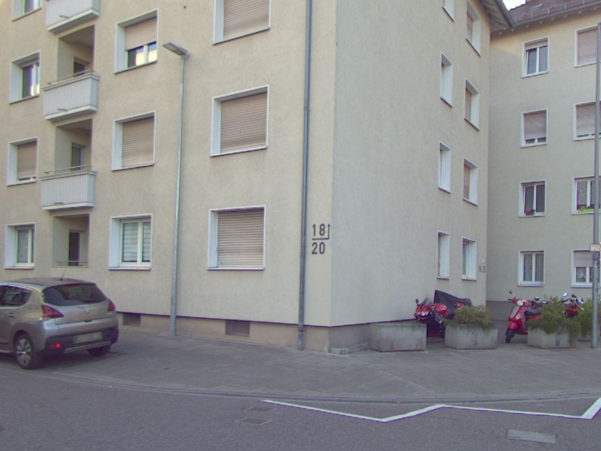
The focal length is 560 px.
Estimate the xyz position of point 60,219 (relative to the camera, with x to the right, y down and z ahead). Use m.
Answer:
(-7.80, -0.18, 18.21)

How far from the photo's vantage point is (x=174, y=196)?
14493 mm

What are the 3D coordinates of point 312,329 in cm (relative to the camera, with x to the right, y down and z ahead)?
(26, 223, 1219)

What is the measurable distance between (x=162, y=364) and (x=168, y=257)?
515cm

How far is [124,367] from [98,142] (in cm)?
884

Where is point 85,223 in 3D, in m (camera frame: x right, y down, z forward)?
(-6.45, -0.04, 16.76)

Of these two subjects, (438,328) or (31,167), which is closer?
(438,328)

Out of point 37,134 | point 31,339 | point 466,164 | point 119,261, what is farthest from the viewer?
point 466,164

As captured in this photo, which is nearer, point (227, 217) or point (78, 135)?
point (227, 217)

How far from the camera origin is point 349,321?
13057mm

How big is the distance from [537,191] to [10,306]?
22.8 metres

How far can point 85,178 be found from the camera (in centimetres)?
1668

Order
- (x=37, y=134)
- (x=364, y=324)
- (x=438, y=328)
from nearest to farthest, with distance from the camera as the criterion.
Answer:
1. (x=364, y=324)
2. (x=438, y=328)
3. (x=37, y=134)

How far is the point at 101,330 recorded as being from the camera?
10.9 meters

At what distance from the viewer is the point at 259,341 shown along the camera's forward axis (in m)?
12.4

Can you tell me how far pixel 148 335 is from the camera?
1323 centimetres

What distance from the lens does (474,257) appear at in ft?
70.2

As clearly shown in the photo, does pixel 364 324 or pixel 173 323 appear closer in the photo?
pixel 364 324

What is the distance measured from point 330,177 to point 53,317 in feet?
20.3

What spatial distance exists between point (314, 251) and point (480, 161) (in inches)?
496

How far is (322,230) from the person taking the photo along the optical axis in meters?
12.1

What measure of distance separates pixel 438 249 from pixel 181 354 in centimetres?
1054

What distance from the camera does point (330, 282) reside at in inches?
477
